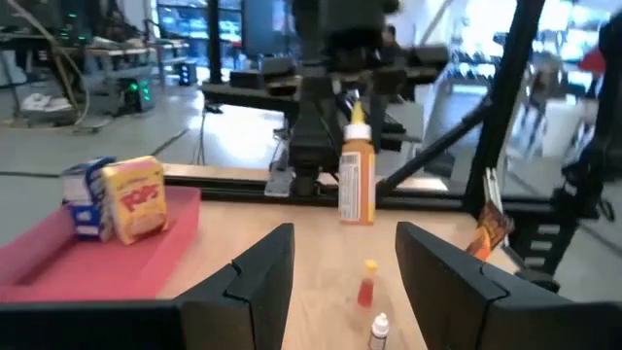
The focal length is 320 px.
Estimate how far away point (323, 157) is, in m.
0.623
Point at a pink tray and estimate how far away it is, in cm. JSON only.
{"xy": [56, 268], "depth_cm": 44.2}
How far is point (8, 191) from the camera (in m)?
2.283
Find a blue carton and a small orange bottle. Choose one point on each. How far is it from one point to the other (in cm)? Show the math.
Blue carton: at (83, 179), depth ~ 45.5 cm
Small orange bottle: at (357, 163), depth ~ 29.0 cm
Gap in the image plane ~ 37.7 cm
Depth gap = 45.5 - 29.0 = 16.5 cm
Distance = sqrt(gap in the image plane**2 + depth gap**2) = sqrt(37.7**2 + 16.5**2) = 41.2 cm
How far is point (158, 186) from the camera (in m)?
0.511
